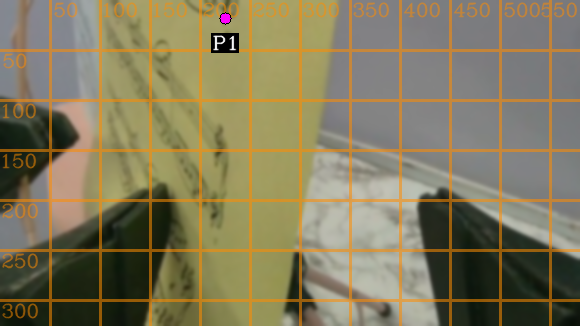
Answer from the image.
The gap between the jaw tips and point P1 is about 6.5 cm.
